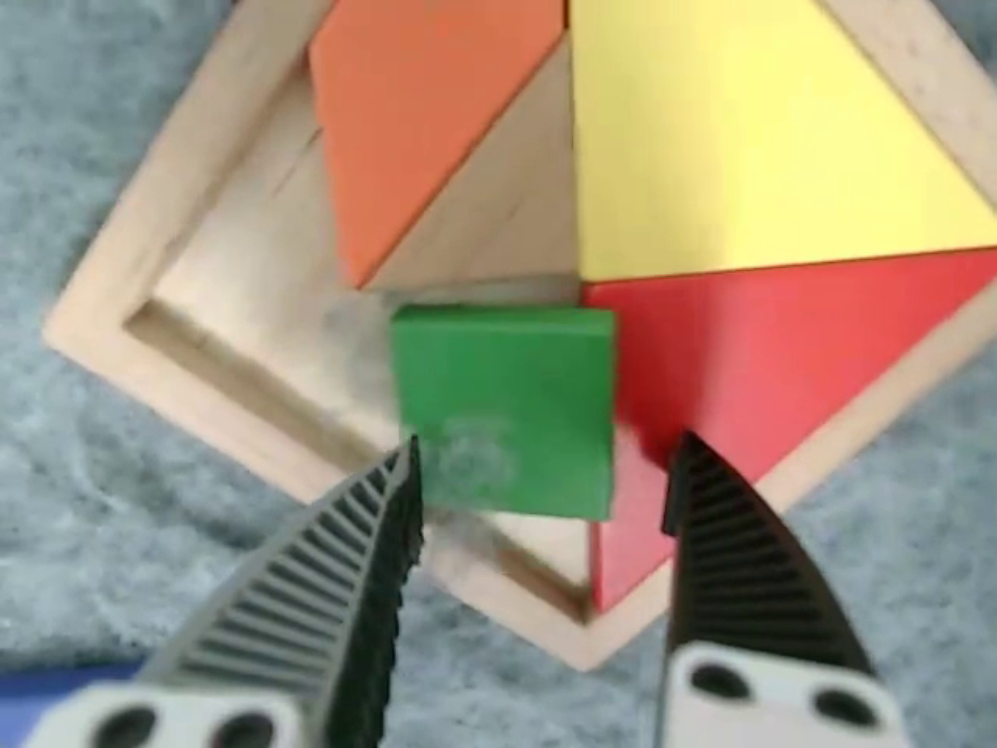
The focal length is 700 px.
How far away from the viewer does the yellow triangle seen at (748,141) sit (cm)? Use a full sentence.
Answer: In this image, the depth of the yellow triangle seen at (748,141) is roughly 10.7 centimeters.
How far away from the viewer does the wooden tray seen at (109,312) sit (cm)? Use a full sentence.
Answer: In this image, the depth of the wooden tray seen at (109,312) is roughly 11.5 centimeters.
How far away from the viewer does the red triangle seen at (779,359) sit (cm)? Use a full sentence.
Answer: In this image, the depth of the red triangle seen at (779,359) is roughly 12.1 centimeters.
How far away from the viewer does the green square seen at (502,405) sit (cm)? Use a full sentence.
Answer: In this image, the depth of the green square seen at (502,405) is roughly 11.7 centimeters.
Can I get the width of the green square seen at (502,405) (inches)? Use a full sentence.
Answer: The width of the green square seen at (502,405) is 1.4 inches.
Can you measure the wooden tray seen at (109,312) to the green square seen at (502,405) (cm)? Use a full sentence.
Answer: A straight line from the wooden tray seen at (109,312) to the green square seen at (502,405) would be 6.6 centimeters long.
